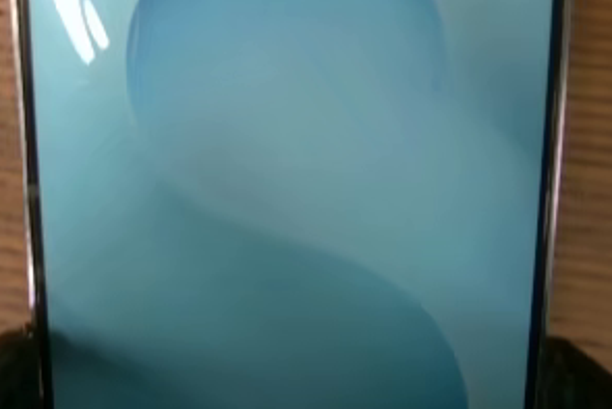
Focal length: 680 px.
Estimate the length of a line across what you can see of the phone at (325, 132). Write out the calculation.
Real size ≈ 7.4 cm
Edge pixels: (23, 132), (559, 132)
Apparent size = 559 - 23 = 536 px
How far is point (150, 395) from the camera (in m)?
0.10
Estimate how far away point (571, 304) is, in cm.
10.1
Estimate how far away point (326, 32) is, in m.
0.09
